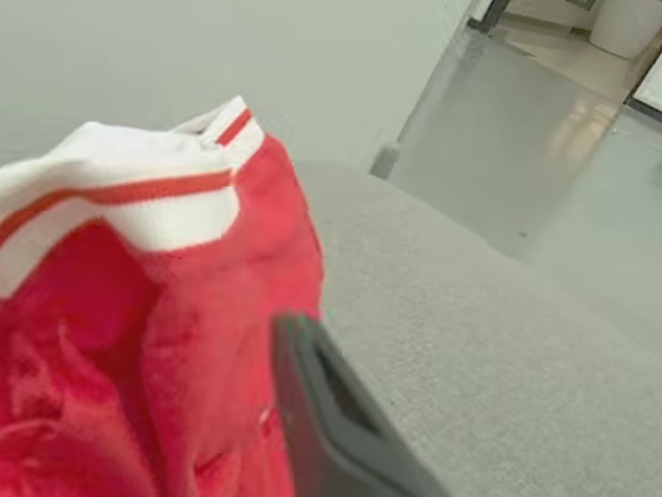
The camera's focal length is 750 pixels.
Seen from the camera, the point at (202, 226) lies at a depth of 138 mm.
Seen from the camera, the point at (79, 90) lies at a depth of 744 mm.
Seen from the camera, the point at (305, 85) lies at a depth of 1017 mm.
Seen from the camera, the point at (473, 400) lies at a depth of 415 mm.
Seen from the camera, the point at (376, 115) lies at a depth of 1181 mm.
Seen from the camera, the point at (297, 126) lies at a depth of 1055 mm.
